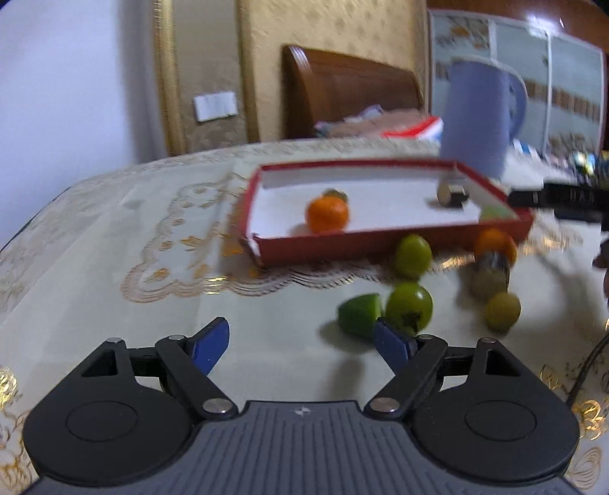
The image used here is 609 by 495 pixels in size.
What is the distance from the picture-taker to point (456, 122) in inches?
17.34

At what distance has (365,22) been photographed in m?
1.461

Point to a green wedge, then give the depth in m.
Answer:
(360, 314), 0.170 m

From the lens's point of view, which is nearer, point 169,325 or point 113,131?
point 169,325

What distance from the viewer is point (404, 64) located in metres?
2.065

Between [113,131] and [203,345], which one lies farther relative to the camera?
[113,131]

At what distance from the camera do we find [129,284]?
0.754ft

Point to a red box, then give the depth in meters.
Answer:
(324,248), 0.231 meters

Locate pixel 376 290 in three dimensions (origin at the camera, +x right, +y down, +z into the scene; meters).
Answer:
(0.058, 0.029, 0.217)

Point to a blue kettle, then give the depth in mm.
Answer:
(480,118), 402 mm

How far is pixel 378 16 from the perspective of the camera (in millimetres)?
1546

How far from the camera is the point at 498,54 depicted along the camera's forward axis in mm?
2138

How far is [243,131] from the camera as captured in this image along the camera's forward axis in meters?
1.025

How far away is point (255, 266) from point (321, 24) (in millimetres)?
1569

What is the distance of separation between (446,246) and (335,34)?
1.642 metres

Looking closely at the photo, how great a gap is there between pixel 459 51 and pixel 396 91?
1870 mm

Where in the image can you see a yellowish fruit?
(502,310)

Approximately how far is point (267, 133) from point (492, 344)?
1241mm

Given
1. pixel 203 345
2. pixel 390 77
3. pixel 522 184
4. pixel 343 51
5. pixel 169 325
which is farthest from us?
pixel 390 77

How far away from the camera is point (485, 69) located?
13.73 inches

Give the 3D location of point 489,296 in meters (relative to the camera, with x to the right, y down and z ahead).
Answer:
(0.146, 0.033, 0.185)
